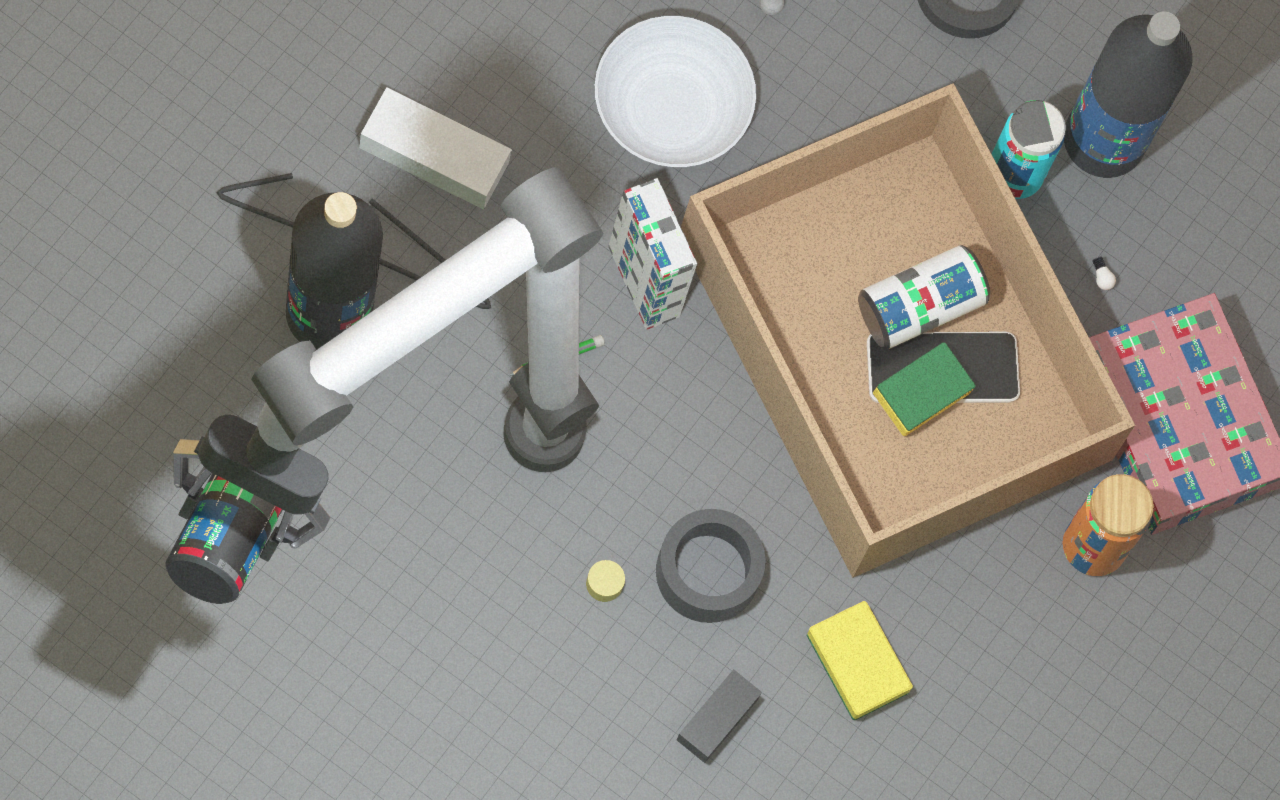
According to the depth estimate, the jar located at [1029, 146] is 4.81 meters from the camera.
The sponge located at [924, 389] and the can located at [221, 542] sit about 0.83 meters from each other.
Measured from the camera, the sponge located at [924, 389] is 4.83 meters away.
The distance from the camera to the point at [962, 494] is 4.71 meters.
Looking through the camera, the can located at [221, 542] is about 4.37 meters away.
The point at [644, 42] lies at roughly 4.93 meters from the camera.
